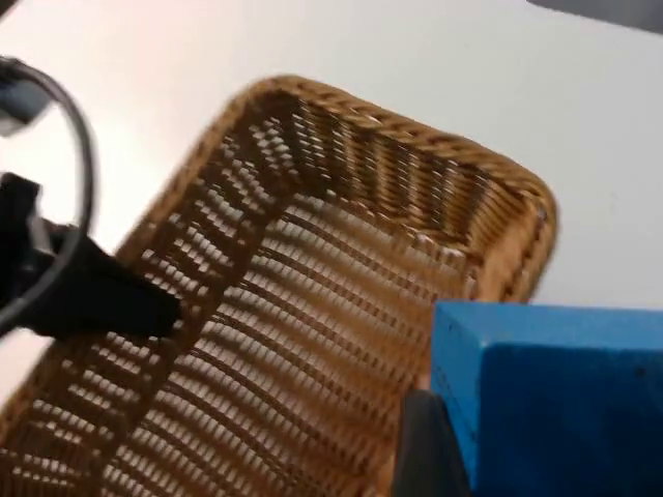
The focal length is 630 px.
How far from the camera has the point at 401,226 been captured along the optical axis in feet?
1.47

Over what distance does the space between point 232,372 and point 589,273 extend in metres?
0.25

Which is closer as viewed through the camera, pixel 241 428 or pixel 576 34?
pixel 241 428

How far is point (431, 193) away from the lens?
0.40m

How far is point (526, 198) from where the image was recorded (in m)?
0.33

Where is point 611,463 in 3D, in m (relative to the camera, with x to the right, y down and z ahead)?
(0.039, 0.027, 0.087)

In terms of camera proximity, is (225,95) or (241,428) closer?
(241,428)

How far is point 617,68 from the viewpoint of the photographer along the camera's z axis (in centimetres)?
50.3

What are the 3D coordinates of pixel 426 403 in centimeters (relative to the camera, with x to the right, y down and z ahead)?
(1.7, 2.4, 10.9)

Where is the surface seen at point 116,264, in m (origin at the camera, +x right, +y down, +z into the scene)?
(-0.110, -0.001, 0.326)

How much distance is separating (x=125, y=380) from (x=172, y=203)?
12.0 centimetres

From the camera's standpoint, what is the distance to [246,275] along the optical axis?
45.7 cm

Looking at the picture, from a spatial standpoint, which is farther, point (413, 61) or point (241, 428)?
point (413, 61)

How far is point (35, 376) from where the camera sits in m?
0.35

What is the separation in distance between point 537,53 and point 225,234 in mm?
302

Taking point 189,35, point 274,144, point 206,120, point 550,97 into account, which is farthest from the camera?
point 189,35

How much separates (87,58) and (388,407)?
47.0 cm

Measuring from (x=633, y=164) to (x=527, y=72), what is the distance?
4.63 inches

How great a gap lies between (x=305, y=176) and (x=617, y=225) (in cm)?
22.1

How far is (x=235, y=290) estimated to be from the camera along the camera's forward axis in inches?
17.85

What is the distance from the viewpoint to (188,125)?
56.2 centimetres

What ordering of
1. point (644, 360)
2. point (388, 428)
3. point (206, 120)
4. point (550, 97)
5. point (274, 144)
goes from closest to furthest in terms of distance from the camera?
point (644, 360) < point (388, 428) < point (274, 144) < point (550, 97) < point (206, 120)

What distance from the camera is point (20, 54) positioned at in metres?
0.66
